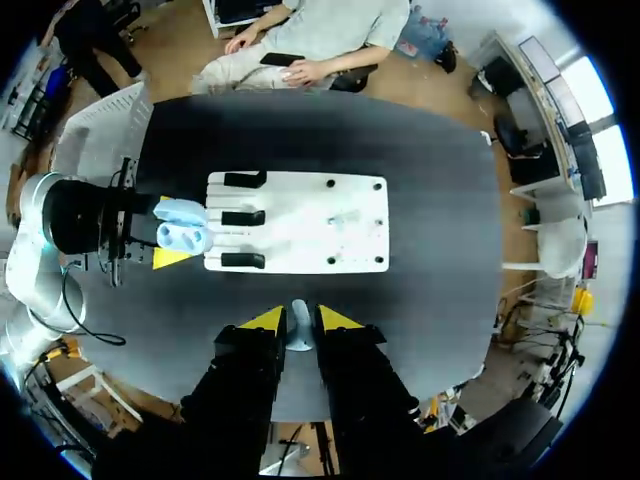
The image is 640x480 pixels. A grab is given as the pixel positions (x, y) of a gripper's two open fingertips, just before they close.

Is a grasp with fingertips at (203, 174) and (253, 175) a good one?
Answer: No

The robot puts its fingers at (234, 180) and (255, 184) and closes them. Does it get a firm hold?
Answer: No

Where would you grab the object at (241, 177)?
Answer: [[246, 195], [248, 169]]

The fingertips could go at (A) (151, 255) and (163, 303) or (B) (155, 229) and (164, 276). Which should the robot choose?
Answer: B

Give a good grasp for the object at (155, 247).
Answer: [[163, 193], [179, 275]]

